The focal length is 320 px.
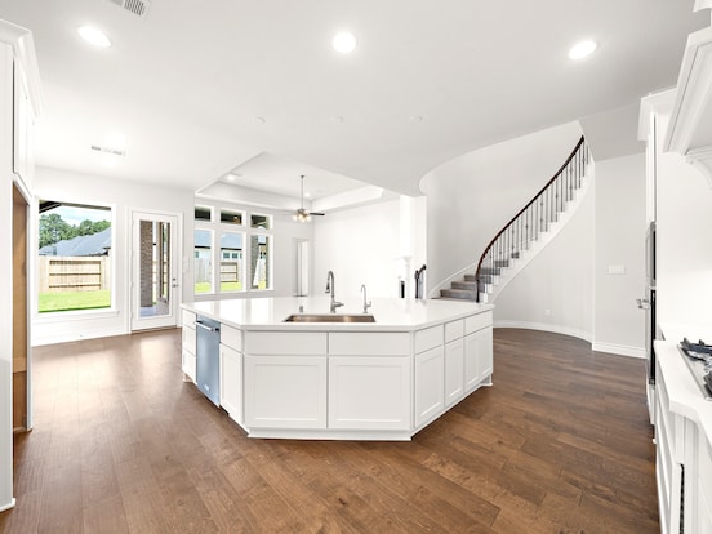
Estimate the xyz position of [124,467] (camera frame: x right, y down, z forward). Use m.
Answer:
(-1.54, 1.33, 2.07)

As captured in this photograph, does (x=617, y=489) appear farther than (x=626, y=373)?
No

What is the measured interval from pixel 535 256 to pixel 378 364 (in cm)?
521

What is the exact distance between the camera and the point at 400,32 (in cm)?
211

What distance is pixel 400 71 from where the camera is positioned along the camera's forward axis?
8.27 feet

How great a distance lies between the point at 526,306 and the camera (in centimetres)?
681

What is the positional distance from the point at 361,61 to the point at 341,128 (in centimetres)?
114

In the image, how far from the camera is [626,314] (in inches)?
185

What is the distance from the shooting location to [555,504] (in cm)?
180

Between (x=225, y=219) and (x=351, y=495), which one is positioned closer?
(x=351, y=495)

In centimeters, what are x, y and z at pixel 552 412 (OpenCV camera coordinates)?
(177, 131, 293)

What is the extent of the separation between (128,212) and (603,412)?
7.69 metres

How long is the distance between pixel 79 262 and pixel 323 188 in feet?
17.0

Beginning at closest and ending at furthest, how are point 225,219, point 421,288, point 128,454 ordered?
point 128,454
point 421,288
point 225,219

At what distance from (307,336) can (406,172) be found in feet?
11.5

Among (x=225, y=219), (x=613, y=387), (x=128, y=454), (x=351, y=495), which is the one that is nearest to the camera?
(x=351, y=495)

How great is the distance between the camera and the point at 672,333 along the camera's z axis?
6.38ft

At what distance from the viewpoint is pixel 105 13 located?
1.90 metres

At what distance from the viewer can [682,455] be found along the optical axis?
1.08 metres

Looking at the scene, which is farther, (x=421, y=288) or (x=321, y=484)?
(x=421, y=288)

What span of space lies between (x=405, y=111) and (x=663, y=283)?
2.47 m

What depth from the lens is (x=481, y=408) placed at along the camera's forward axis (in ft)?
9.89

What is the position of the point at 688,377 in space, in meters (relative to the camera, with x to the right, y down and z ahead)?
(1.22, 0.41, 1.21)
